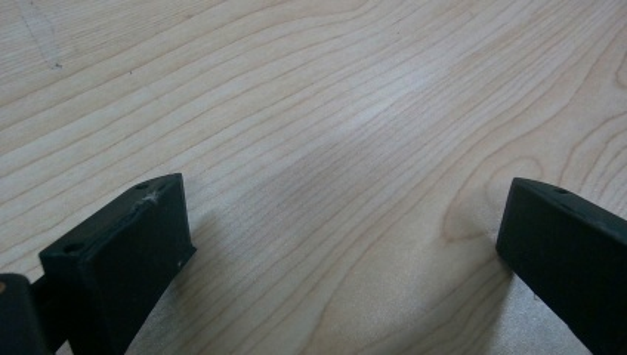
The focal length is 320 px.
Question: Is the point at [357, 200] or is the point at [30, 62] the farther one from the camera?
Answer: The point at [30, 62]

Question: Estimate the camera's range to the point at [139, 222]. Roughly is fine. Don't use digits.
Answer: Sixty-seven millimetres

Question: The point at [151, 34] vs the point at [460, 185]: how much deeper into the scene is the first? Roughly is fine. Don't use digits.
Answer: Twenty-eight millimetres

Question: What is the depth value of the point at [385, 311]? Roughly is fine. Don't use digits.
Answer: Ninety millimetres

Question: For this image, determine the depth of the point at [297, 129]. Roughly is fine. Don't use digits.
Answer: One hundred fifteen millimetres

